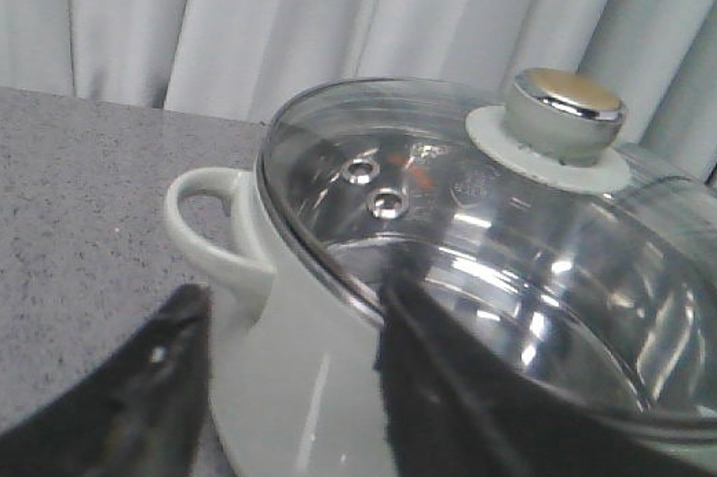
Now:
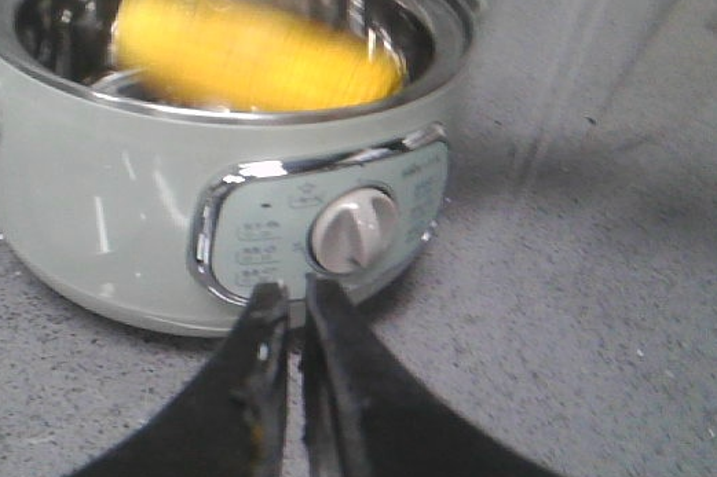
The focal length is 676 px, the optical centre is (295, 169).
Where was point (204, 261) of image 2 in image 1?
out of view
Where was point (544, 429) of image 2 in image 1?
out of view
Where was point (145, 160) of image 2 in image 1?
hidden
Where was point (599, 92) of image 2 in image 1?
out of view
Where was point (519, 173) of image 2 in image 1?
out of view
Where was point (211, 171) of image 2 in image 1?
hidden
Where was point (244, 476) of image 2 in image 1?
on the gripper
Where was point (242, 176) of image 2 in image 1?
hidden
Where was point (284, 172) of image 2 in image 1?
hidden
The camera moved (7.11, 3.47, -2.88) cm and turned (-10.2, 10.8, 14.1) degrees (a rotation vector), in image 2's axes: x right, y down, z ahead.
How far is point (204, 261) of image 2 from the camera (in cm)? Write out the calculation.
Match in image 1: out of view, so can't triangulate
Estimated depth ≈ 27.4 cm
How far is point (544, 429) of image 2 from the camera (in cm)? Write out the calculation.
Match in image 1: out of view, so can't triangulate
Estimated depth ≈ 32.1 cm
